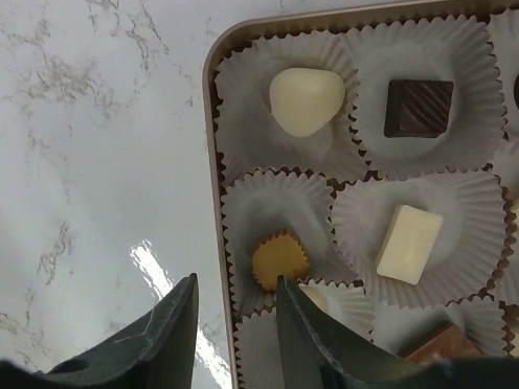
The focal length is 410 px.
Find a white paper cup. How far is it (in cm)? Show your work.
Position in the image: (436, 49)
Edges: (416, 23), (435, 169)
Span in pixels = sqrt((435 - 416)**2 + (169 - 23)**2) = 147 px
Real span ~ 6.3 cm
Depth = focal length * real span / span in pixels = 410 * 6.3 / 147 = 17.6 cm
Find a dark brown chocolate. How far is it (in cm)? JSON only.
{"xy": [446, 342], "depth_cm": 20.5}
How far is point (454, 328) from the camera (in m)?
0.204
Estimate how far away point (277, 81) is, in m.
0.185
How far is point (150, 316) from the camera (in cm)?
10.6
